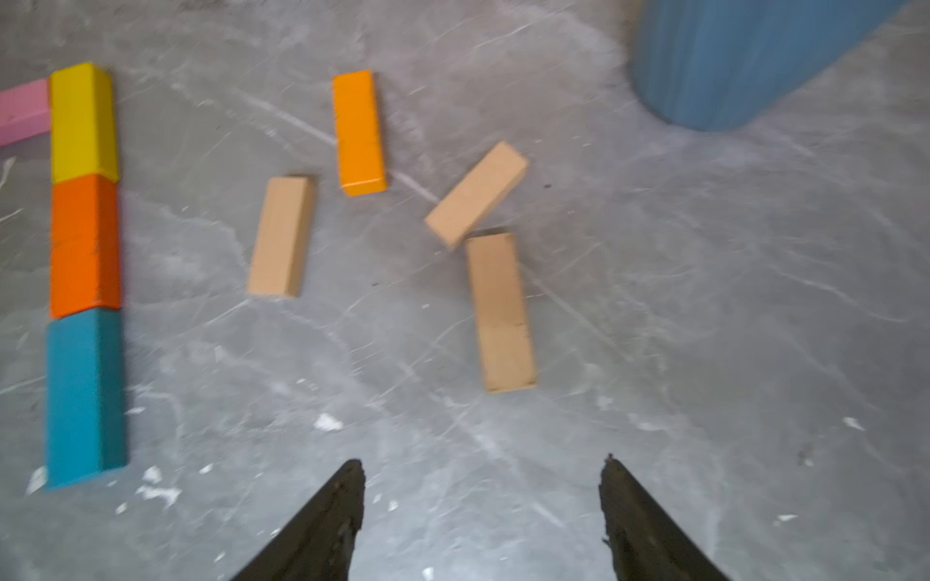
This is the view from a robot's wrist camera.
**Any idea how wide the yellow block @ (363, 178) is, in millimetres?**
Just about 30 millimetres.

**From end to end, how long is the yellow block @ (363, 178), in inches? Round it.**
3 inches or so.

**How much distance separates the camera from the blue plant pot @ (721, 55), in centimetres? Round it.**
Around 18 centimetres.

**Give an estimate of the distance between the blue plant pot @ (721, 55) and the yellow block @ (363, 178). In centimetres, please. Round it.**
Best guess: 22 centimetres.

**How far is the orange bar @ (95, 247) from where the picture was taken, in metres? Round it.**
Its depth is about 0.21 metres.

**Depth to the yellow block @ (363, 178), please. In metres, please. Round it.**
Maybe 0.22 metres.

